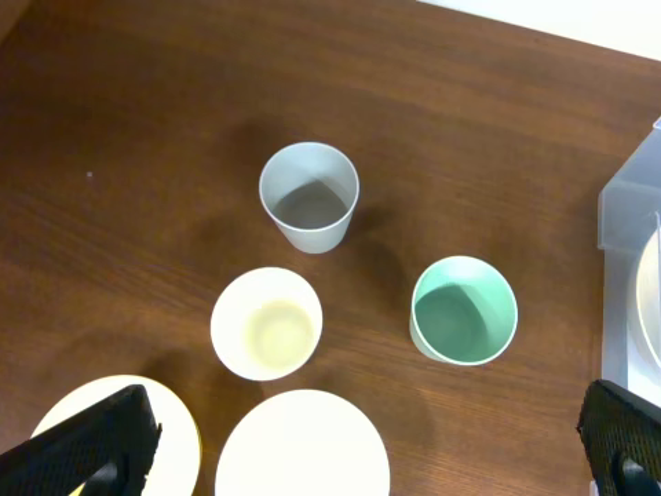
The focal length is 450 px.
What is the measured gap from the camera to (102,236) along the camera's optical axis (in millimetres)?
436

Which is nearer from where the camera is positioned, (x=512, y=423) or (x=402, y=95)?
(x=512, y=423)

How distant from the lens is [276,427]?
1.115ft

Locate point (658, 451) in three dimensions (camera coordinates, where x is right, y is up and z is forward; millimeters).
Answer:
(53, -33, 66)

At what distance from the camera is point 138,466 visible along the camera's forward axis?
9.3 centimetres

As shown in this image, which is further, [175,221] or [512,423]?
[175,221]

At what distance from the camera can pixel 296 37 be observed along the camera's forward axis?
513mm

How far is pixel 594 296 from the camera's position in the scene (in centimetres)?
39.2

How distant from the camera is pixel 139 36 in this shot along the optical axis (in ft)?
1.71

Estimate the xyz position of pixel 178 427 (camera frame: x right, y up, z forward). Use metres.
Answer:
(-0.112, -0.134, 0.343)

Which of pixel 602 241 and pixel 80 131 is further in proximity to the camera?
pixel 80 131

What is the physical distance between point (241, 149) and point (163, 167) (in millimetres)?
78

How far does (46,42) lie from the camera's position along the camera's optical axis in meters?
0.52

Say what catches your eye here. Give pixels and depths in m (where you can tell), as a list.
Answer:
- cream cup (266, 321): 0.392 m
- yellow plate (83, 404)

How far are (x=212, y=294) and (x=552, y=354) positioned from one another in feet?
1.01

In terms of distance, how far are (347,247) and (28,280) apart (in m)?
0.29

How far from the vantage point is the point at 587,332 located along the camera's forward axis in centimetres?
38.1

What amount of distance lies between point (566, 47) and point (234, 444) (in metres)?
0.54
